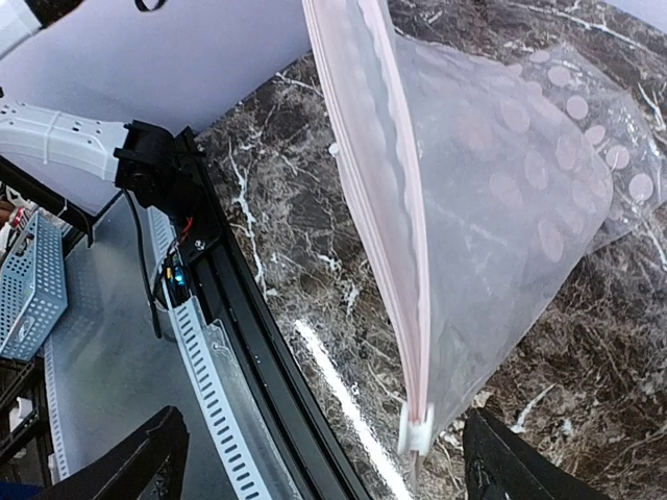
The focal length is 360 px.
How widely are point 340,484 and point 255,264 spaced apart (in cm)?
25.5

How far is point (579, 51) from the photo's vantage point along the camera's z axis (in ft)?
1.133

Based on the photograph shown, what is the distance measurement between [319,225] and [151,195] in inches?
8.59

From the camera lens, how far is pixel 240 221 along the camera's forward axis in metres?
0.450

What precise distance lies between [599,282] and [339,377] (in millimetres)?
253

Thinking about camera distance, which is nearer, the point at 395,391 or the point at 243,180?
the point at 395,391

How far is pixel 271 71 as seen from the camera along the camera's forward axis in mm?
622

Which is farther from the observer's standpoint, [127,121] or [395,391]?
[127,121]

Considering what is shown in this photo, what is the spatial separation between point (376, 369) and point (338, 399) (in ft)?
0.147

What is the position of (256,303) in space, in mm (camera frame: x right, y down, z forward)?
(-73, 58, 385)

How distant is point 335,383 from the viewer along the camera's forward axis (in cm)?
31.3

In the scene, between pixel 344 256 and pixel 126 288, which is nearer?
pixel 344 256

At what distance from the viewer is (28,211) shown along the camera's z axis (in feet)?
2.155

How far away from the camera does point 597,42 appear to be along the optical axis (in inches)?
13.31

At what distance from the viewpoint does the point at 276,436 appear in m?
0.311

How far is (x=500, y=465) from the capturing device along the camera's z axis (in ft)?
0.226

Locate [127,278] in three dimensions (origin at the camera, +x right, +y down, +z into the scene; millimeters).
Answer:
(-309, 44, 505)

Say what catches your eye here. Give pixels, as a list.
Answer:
- pink zipper strip (360,156)
